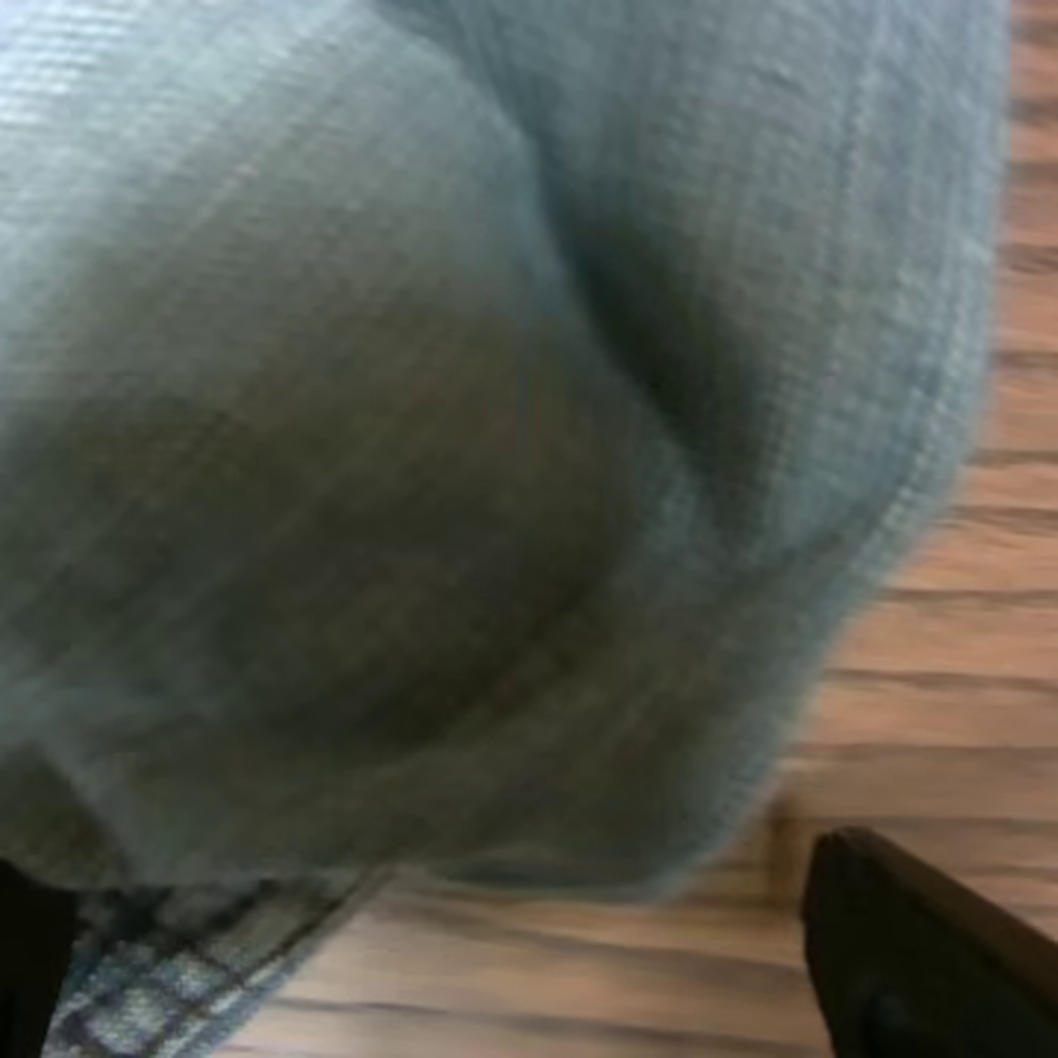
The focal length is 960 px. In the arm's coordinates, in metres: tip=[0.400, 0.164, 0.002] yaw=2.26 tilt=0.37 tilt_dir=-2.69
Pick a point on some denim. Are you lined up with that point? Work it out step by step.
Denim: pixel (248, 412)
Going straight down, the gripper lands at: (429, 841)
Error right in the picture: about -0.019 m
Error up in the picture: about 0.046 m
Picture right, in the arm's axes = (cos(yaw), sin(yaw)) = (cos(2.26), sin(2.26)) = (-0.636, 0.772)
Picture up, in the arm's axes = (-sin(yaw), cos(yaw)) = (-0.772, -0.636)
Move = error right * picture right + error up * picture up = -0.019 * (-0.636, 0.772) + 0.046 * (-0.772, -0.636) = (-0.023, -0.044) m
Target = tip + move = (0.400, 0.164) + (-0.023, -0.044) = (0.377, 0.120) m
Distance to move = sqrt((-0.023)^2 + (-0.044)^2) = 0.050 m
Lined up (within 0.02 m)? 0.050 >= 0.02, so no
